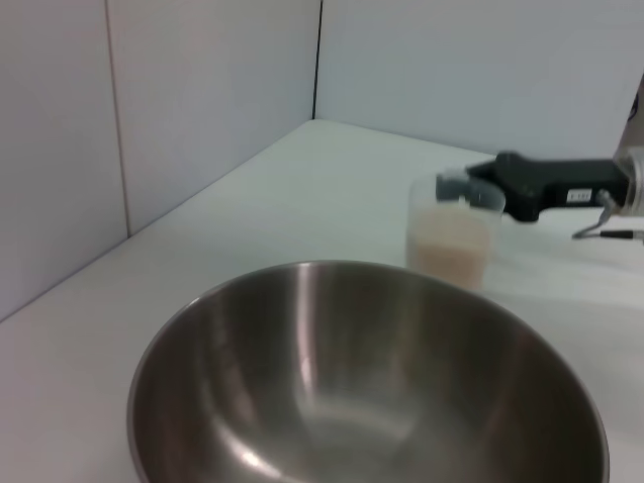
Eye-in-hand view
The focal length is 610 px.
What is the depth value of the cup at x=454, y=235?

~47.8 cm

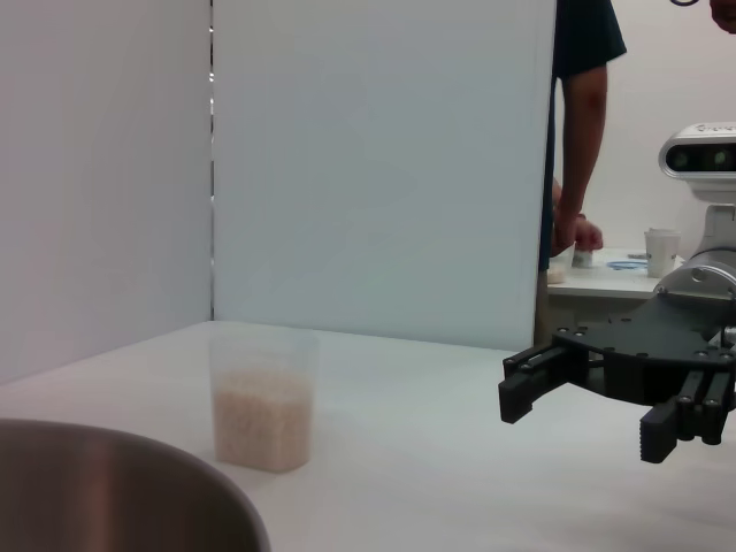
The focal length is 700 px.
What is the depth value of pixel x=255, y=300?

~85.6 cm

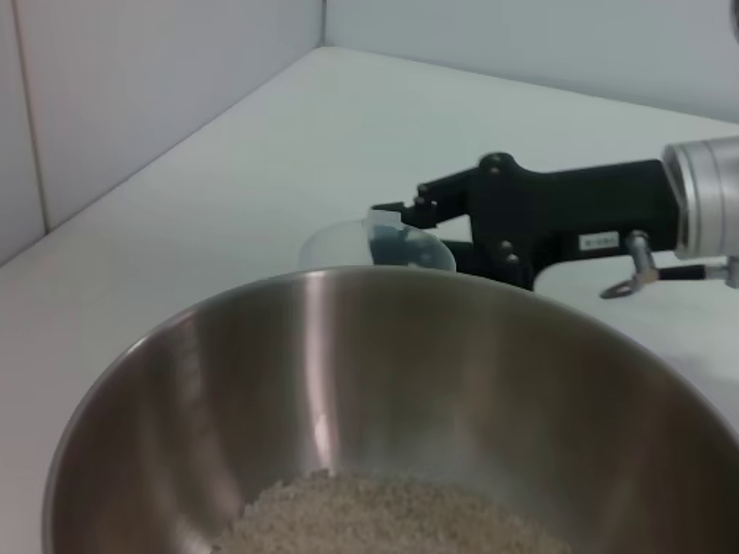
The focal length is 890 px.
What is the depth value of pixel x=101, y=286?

~49.4 cm

